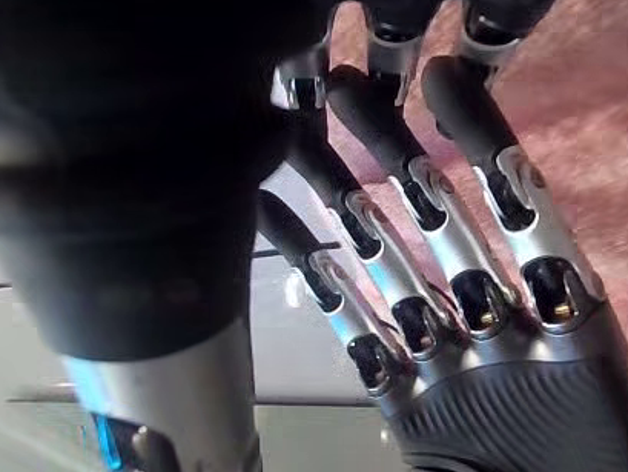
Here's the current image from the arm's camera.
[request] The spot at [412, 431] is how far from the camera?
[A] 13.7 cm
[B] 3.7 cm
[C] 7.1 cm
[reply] A
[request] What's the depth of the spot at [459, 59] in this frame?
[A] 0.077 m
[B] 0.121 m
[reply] B
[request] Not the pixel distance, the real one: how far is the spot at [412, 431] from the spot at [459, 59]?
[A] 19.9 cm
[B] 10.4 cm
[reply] B
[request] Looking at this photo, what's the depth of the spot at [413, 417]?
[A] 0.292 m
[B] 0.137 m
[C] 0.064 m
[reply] B
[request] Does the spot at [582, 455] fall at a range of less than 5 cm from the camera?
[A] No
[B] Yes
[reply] A
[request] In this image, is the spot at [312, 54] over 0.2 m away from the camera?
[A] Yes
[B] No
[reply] B
